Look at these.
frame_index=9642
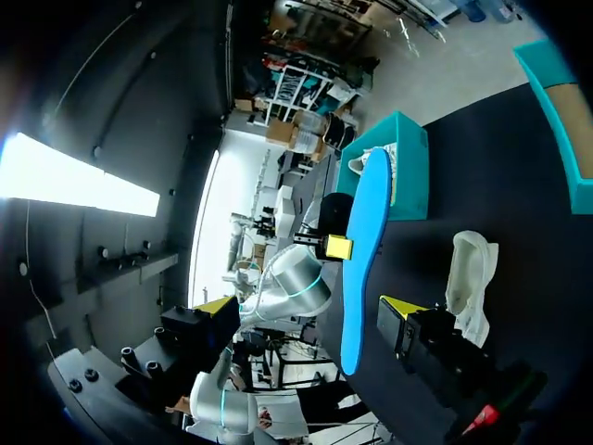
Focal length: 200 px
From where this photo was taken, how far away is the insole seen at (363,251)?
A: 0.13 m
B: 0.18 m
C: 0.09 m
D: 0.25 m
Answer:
B: 0.18 m
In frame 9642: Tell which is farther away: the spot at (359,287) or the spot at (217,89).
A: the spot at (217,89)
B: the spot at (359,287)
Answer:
A: the spot at (217,89)
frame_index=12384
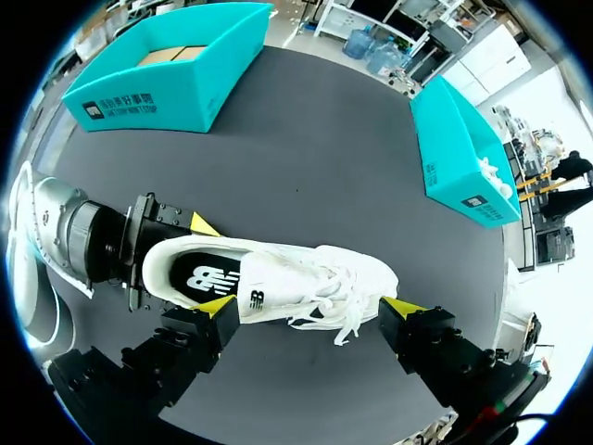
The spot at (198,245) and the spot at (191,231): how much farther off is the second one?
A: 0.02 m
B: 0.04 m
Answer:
B: 0.04 m
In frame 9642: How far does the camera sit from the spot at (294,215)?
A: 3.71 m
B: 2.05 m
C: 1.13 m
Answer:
B: 2.05 m
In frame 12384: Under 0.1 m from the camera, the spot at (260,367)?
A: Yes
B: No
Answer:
B: No
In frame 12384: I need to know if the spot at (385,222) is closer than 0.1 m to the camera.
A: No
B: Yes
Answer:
A: No
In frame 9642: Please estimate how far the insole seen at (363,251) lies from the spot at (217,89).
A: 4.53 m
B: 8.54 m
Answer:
A: 4.53 m
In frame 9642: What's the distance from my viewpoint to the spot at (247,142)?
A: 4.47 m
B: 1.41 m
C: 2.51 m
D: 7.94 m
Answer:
A: 4.47 m
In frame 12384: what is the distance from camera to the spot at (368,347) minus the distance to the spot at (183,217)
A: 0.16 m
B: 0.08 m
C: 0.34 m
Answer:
B: 0.08 m
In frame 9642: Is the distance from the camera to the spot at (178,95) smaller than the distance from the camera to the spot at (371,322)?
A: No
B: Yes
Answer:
A: No
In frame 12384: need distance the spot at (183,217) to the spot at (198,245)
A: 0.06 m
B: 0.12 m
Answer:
A: 0.06 m
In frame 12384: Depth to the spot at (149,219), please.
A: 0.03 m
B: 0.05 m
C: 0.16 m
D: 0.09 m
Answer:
C: 0.16 m
